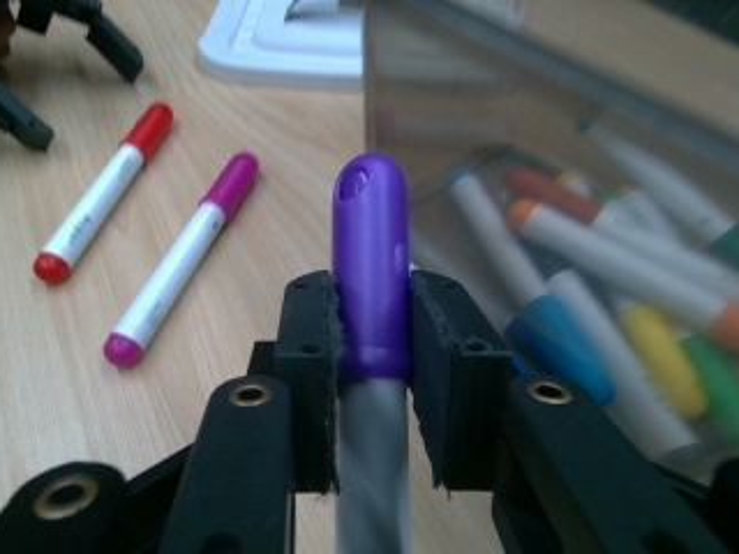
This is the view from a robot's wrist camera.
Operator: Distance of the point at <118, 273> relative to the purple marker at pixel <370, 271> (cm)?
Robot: around 17.7 cm
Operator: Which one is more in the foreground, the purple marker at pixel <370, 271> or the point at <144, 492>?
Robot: the point at <144, 492>
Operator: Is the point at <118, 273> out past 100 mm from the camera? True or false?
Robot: true
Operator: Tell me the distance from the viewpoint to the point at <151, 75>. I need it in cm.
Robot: around 34.3 cm
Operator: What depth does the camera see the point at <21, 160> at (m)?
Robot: around 0.278 m
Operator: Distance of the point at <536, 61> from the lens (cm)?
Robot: around 12.7 cm
